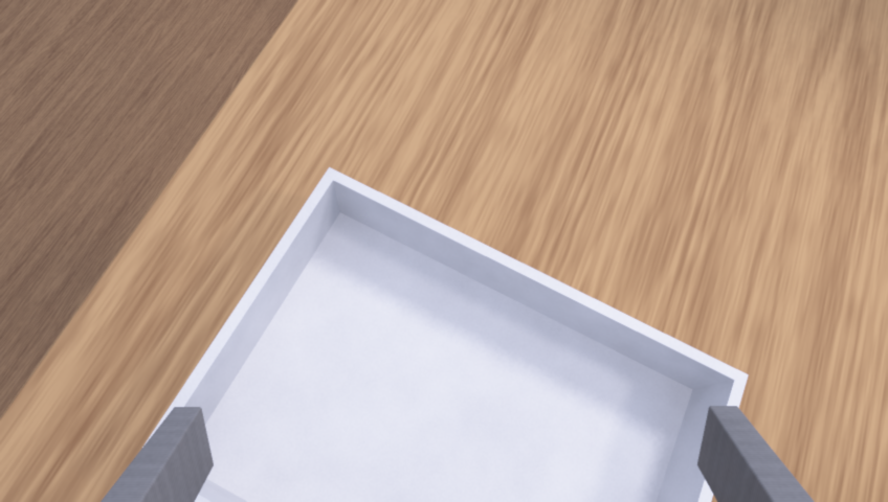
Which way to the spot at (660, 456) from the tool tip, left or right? Right, as far as I can tell.
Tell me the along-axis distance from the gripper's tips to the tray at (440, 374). Something like 0.120 metres.
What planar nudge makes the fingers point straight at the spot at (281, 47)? Shift 0.093 metres left and 0.062 metres up.
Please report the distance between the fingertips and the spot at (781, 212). The spot at (781, 212) is 0.260 metres away.
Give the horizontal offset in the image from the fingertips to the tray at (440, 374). Should be 0.005 metres left.
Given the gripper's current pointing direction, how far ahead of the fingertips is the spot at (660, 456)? Estimated 0.104 metres.
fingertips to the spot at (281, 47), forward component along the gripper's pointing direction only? Estimated 0.234 metres.
